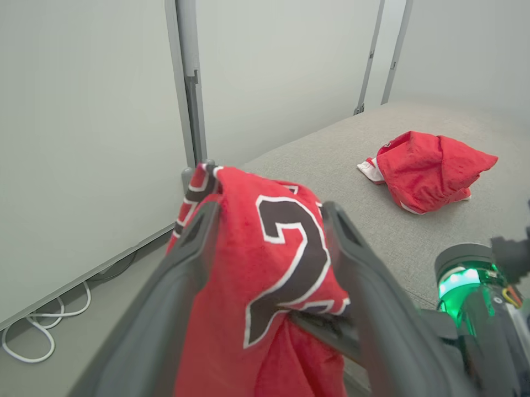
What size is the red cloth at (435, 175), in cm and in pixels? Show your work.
True size ≈ 15.7 cm
Edge pixels: (378, 153), (469, 189)
Size in the image = √((469 - 378)² + (189 - 153)²) = 98 px
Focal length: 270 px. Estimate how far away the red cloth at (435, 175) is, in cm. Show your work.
Depth = focal length × true size / size in the image = 270 × 15.7 / 98 = 43.3 cm
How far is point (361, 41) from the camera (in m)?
1.28
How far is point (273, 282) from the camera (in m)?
0.10
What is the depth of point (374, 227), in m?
0.42
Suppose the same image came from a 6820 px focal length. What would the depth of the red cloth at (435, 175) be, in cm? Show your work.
Depth = focal length × true size / size in the image = 6820 × 15.7 / 98 = 1092.6 cm
